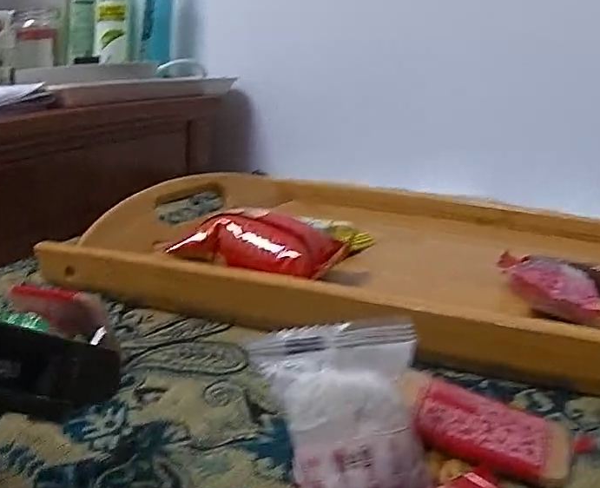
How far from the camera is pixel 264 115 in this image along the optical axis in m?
0.829

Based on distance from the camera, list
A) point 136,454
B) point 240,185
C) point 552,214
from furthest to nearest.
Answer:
point 240,185
point 552,214
point 136,454

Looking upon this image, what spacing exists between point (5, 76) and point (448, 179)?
0.537 metres

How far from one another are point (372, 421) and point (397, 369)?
1.6 cm

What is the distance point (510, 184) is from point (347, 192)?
0.867ft

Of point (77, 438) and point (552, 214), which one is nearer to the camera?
point (77, 438)

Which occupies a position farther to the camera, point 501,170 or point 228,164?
point 228,164

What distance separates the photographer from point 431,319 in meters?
0.255

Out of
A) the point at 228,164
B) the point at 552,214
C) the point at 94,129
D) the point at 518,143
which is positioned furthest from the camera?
the point at 228,164

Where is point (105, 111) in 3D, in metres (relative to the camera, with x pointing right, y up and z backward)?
(-0.188, 0.129, -0.594)

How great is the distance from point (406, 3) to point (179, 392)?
1.971 ft

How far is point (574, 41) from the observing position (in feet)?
2.091

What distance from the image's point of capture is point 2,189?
513 millimetres

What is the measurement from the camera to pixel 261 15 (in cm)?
80.1

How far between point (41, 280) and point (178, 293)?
5.46 inches

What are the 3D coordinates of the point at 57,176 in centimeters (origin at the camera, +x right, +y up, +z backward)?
(-22.5, 6.7, -56.9)

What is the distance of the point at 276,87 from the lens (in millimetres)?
813

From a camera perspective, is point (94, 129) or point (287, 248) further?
point (94, 129)

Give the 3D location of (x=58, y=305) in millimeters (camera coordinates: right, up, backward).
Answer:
(-103, -22, -262)

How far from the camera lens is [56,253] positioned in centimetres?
35.2

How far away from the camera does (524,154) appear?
0.689m

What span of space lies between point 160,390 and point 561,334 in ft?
0.515

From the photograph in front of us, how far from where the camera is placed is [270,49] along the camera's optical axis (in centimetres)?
80.6
